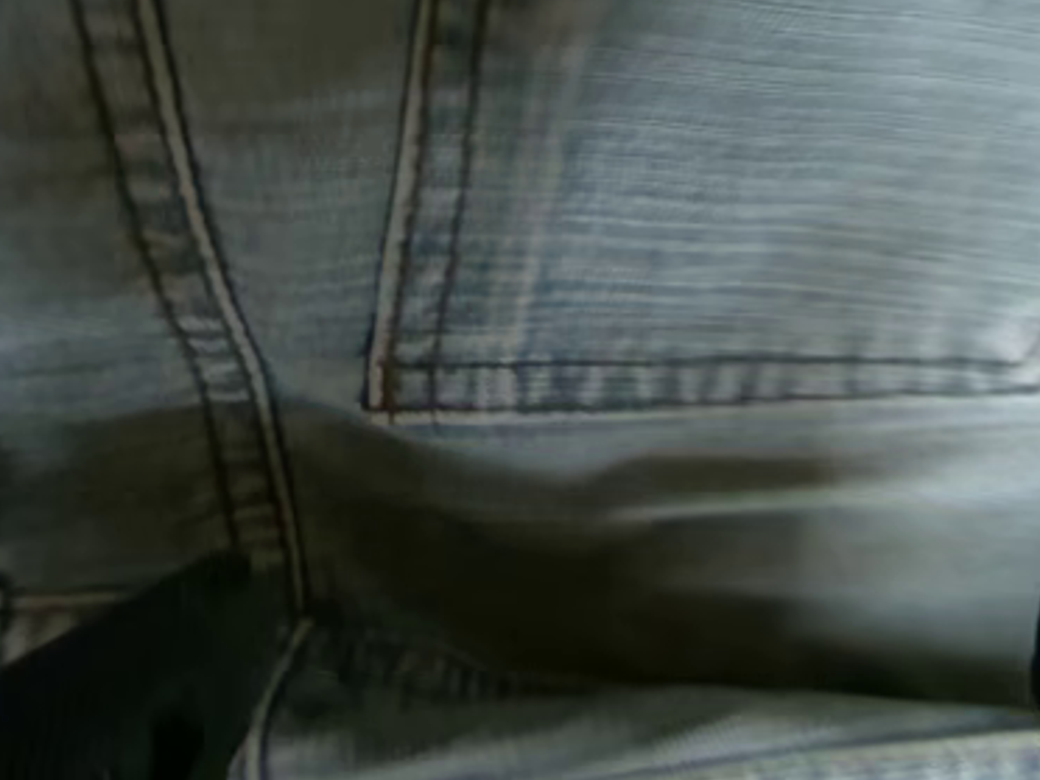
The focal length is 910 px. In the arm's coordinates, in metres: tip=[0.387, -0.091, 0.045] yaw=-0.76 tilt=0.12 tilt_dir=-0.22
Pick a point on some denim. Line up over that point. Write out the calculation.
Denim: pixel (686, 219)
Going straight down, the gripper lands at: (615, 373)
Gap right in the picture ≈ 0.011 m
Gap up in the picture ≈ 0.024 m
Picture right, in the arm's axes = (cos(yaw), sin(yaw)) = (cos(-0.76), sin(-0.76)) = (0.725, -0.689)
Picture up, in the arm's axes = (-sin(yaw), cos(yaw)) = (0.689, 0.725)
Move = gap right × picture right + gap up × picture up = 0.011 × (0.725, -0.689) + 0.024 × (0.689, 0.725) = (0.025, 0.010) m
Goal = tip + move = (0.387, -0.091) + (0.025, 0.010) = (0.412, -0.081) m
Length of the move = √(0.025² + 0.010²) = 0.027 m
Lined up before the move (within 0.02 m)? 0.027 ≥ 0.02, so no
